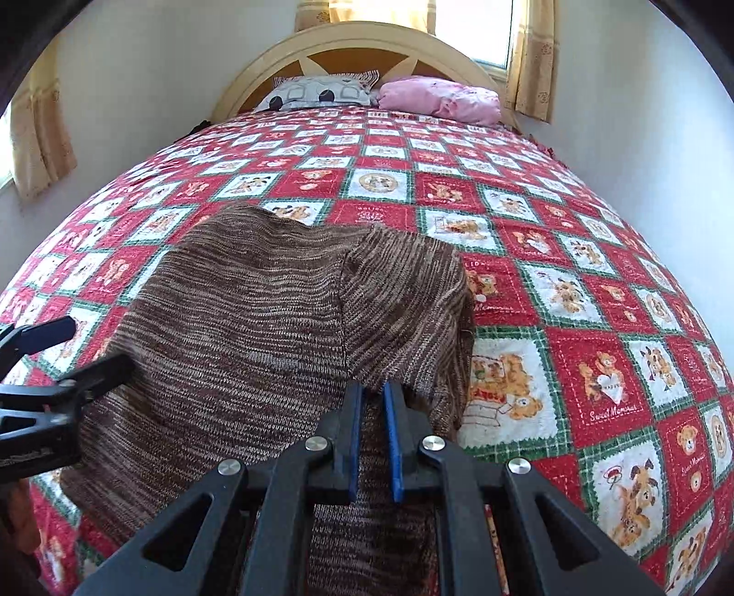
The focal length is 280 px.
- Identify the one closer to the camera: the spot at pixel x=130, y=277 or the grey patterned pillow near x=317, y=92.
= spot at pixel x=130, y=277
- If I'm looking through this camera, how far away is the pink pillow near x=440, y=98 (cm)? Number only.
= 93
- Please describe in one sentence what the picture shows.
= A black robotic gripper is positioned before a brown knitted cloth item lying on a bed that has a red and white teddy bear patterned cover.
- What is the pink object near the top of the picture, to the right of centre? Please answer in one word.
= Pillow
- what is distance between the grey patterned pillow near x=317, y=92 and the spot at pixel x=250, y=501
(in cm) Number only.
= 150
- Compute the depth difference, the spot at pixel x=397, y=546 minus the spot at pixel x=250, y=501. (in cm) Number only.
= 2
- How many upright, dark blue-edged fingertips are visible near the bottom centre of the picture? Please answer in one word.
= Two
